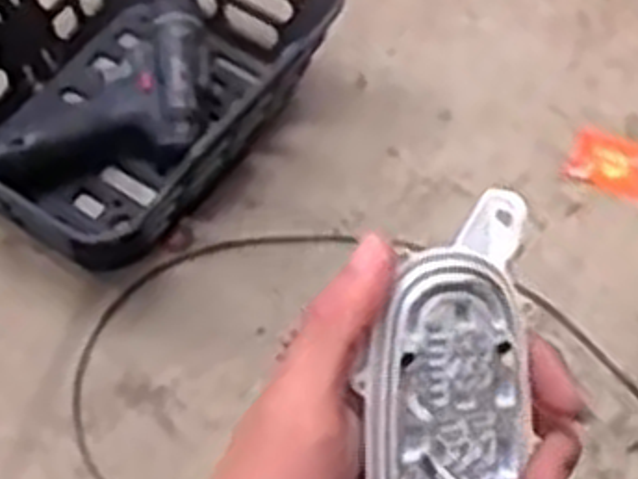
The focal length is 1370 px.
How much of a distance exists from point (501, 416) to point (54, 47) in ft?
2.778

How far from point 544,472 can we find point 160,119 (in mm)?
751

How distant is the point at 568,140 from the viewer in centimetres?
118.1

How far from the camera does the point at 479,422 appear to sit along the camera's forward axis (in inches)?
16.40

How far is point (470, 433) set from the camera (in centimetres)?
41.6

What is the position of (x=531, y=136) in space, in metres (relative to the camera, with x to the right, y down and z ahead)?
(0.177, -0.085, 1.168)

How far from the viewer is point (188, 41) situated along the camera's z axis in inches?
45.05

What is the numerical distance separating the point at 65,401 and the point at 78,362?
3.4 centimetres

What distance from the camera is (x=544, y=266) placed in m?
1.134

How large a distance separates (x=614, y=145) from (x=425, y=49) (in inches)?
7.43

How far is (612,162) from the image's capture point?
3.809 ft

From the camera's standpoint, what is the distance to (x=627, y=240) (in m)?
1.135

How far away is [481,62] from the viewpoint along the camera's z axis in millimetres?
1216

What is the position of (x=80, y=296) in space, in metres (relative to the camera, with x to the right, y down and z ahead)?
(-0.190, 0.045, 1.078)

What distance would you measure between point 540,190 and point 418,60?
163mm

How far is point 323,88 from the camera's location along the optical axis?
118.1 centimetres

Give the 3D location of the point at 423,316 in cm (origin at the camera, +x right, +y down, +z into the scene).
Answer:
(3.1, 2.3, 40.6)
